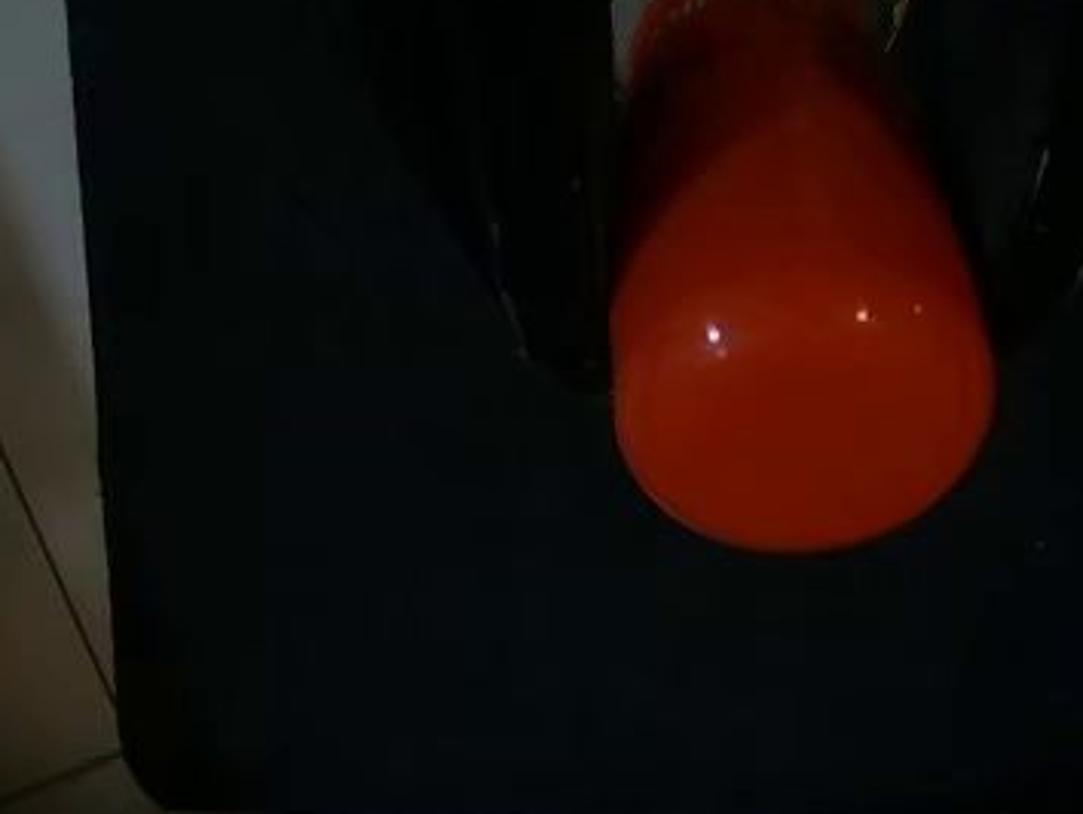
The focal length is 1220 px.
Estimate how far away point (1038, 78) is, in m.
0.069
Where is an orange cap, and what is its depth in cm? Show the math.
Pixel: (796, 325)
Opposite edges: (628, 253), (962, 253)
Span in pixels = 962 - 628 = 334 px
Physical span ≈ 2.1 cm
Depth = focal length · physical span / span in pixels = 1220 · 2.1 / 334 = 7.7 cm
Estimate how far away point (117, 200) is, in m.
0.719
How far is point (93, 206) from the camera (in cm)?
72.3
